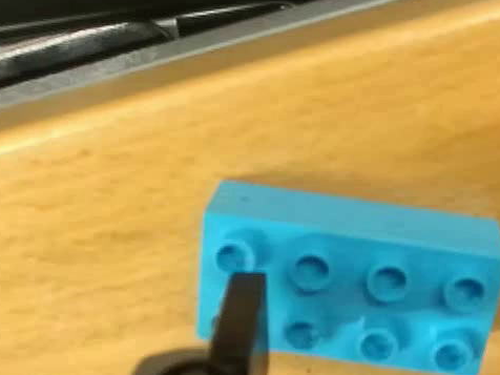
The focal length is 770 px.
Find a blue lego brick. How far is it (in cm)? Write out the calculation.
Pixel: (386, 272)
Edges: (201, 257), (497, 301)
Size in the image = sqrt((497 - 201)^2 + (301 - 257)^2) = 299 px
Actual size ≈ 6.9 cm
Depth = focal length * actual size / size in the image = 770 * 6.9 / 299 = 17.8 cm
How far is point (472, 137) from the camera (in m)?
0.184
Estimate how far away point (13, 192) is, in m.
0.199
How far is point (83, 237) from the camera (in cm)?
20.5
